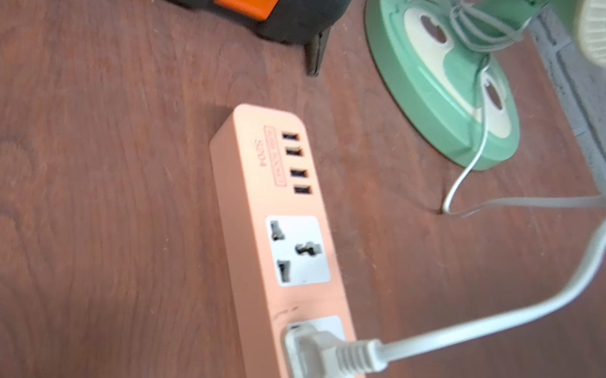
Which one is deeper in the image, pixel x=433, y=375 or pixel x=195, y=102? Pixel x=433, y=375
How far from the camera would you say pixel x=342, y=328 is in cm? 16.6 cm
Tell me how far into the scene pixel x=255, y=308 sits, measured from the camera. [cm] 15.5 cm
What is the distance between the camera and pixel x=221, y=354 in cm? 15.3 cm
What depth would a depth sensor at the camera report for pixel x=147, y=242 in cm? 15.2 cm
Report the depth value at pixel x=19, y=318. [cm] 10.9 cm
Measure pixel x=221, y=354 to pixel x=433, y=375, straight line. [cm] 15.2 cm
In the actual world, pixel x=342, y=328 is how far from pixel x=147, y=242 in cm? 10.0 cm
